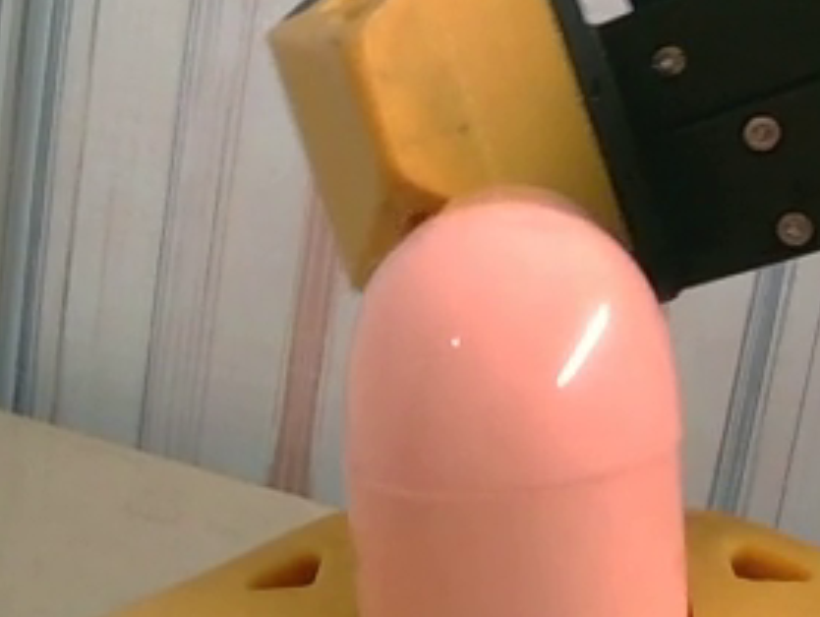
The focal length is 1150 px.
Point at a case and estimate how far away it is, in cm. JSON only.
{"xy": [514, 538], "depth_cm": 6.4}
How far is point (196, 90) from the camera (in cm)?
80.2
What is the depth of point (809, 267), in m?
0.712
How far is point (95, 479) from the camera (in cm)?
71.0
